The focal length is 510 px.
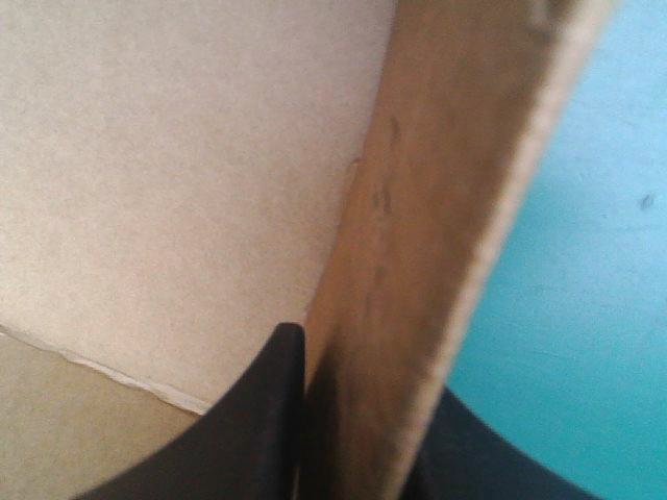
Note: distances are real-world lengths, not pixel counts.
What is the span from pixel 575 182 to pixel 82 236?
15.5 centimetres

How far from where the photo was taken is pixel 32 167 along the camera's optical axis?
0.172 meters

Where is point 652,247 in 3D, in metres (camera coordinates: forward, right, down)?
(0.145, 0.089, 0.006)

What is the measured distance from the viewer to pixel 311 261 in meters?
0.163

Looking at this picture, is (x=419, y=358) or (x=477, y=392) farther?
(x=477, y=392)

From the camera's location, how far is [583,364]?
6.27 inches

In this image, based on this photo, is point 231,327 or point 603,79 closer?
point 603,79

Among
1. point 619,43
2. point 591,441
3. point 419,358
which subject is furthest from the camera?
point 591,441

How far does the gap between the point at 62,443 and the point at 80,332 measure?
0.125ft

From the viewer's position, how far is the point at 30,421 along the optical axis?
181mm

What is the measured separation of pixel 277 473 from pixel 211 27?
0.122 m

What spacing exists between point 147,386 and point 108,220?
0.201ft

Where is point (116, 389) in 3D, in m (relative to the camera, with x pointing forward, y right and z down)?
(0.184, -0.077, 0.058)

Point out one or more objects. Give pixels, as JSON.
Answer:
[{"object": "wall", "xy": [438, 208]}]

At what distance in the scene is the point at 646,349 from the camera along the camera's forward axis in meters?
0.154

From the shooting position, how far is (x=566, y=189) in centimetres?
14.5

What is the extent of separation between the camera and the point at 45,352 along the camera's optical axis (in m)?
0.187

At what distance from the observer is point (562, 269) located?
0.152 meters
